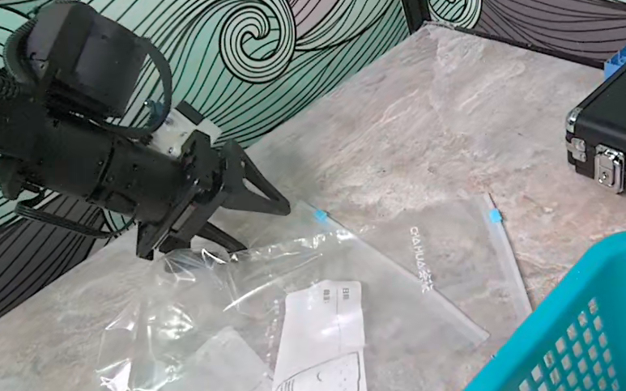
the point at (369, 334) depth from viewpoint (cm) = 45.0
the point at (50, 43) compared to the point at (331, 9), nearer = point at (50, 43)
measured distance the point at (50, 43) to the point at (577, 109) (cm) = 41.8
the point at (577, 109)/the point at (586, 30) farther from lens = point at (586, 30)
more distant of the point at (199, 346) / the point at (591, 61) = point at (591, 61)
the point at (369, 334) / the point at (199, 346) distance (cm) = 16.0
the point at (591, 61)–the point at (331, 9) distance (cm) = 37.9
